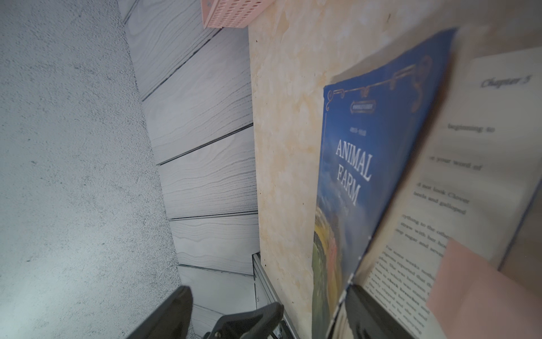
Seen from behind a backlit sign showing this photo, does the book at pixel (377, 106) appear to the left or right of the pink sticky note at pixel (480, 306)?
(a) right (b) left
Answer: a
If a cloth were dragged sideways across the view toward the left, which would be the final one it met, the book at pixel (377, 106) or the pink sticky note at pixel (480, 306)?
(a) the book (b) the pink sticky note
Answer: a
